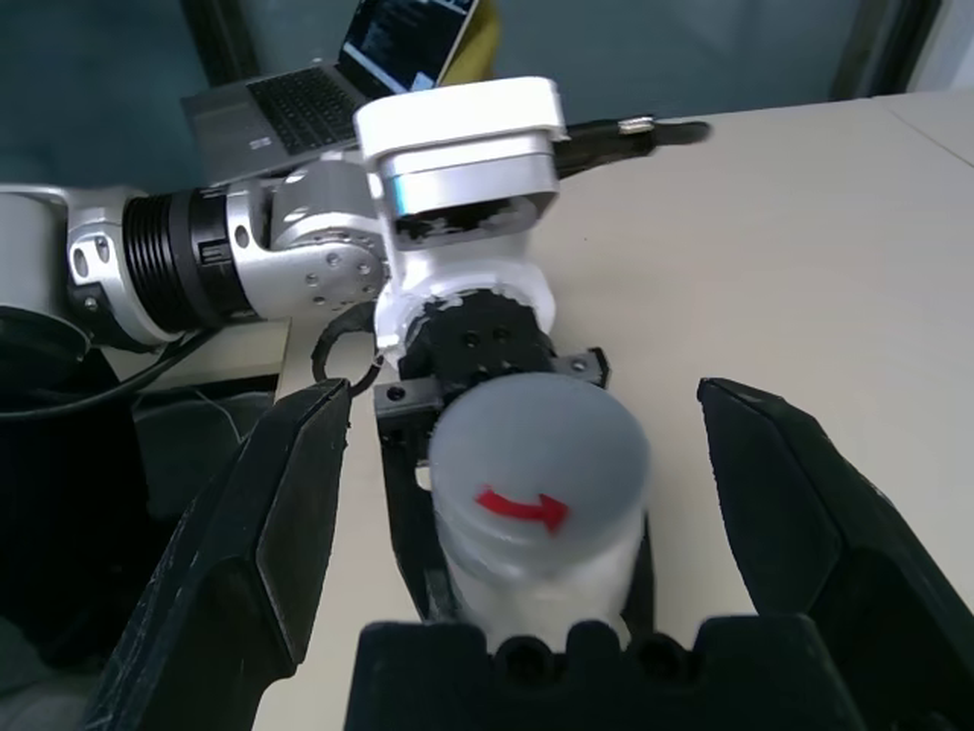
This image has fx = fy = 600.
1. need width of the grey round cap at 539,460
1.8 in
